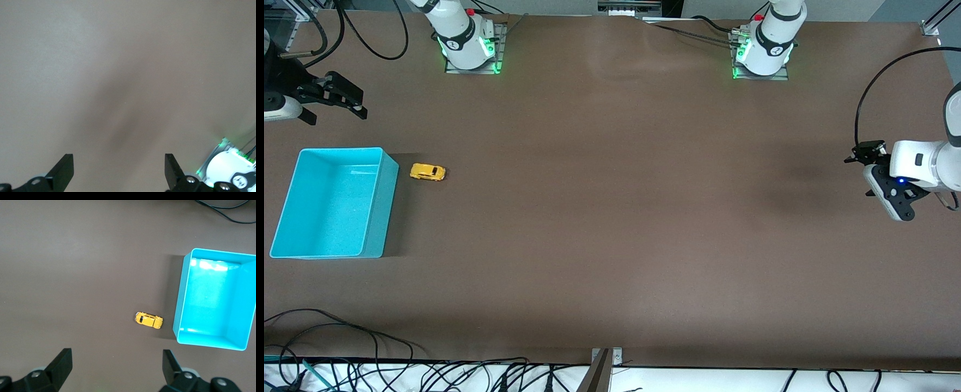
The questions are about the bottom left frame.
From the hand's current position, the car located at (149, 320) is to the right.
Looking through the camera, the car located at (149, 320) is about 59 cm away.
